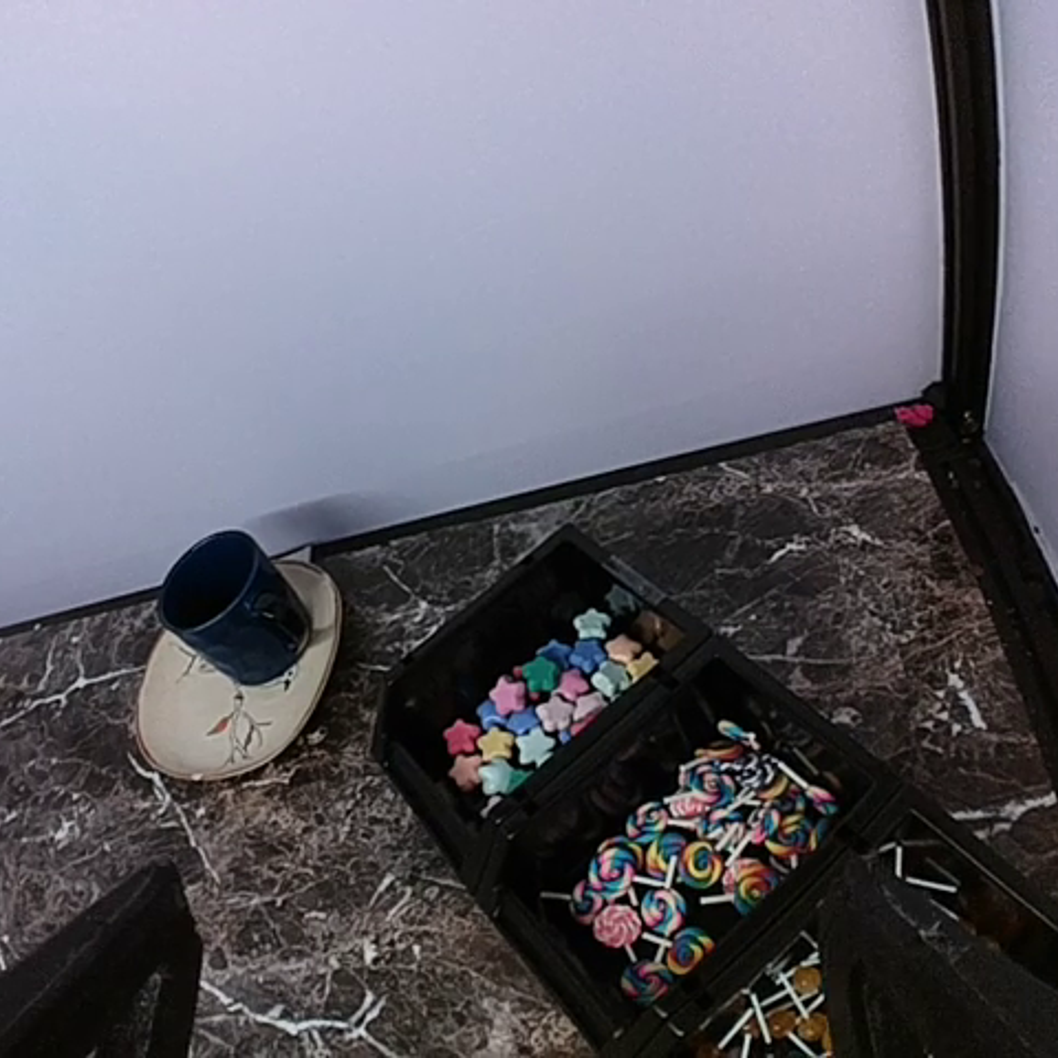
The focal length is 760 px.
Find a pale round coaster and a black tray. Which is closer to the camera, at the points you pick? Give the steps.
Pale round coaster: at (206, 726), depth ~ 53.4 cm
Black tray: at (446, 677), depth ~ 44.2 cm
Compare the depths: 44.2 < 53.4
Closer: black tray
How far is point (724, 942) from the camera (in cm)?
26.5
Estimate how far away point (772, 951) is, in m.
0.255
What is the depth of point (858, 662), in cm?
40.1
